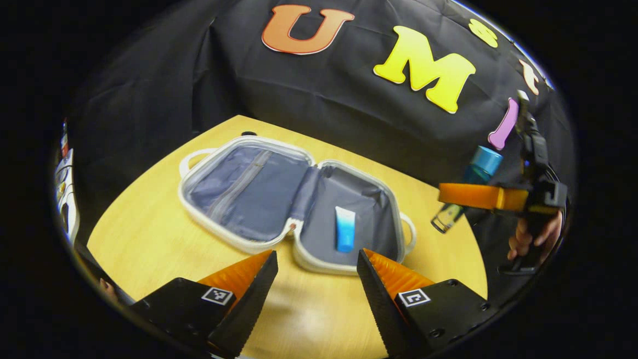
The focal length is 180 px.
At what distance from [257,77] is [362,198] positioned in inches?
23.18

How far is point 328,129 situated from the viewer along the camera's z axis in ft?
2.004

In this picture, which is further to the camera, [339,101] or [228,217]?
[339,101]

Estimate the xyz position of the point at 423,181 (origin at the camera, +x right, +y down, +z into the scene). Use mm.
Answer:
(477, 12, 697)

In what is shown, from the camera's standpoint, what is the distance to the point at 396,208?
37.3cm

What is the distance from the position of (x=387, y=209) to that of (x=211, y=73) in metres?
0.819

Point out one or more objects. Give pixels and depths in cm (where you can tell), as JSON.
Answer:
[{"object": "small blue tube", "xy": [345, 229], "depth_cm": 33.7}, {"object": "table", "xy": [154, 239]}, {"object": "suitcase", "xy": [247, 192], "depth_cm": 30.5}]

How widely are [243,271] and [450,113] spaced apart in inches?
29.29

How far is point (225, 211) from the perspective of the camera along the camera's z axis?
254 millimetres

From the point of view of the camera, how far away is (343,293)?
245 millimetres

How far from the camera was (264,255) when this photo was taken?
0.408ft

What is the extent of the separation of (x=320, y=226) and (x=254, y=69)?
2.048ft

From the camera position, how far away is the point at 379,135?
593 mm

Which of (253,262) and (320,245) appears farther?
(320,245)

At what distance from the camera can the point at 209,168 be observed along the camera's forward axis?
0.971 ft

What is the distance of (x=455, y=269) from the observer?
35.5 centimetres

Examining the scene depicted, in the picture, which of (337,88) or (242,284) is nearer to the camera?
(242,284)

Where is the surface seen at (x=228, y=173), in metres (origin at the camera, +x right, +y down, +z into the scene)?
(-0.185, -0.015, 0.322)
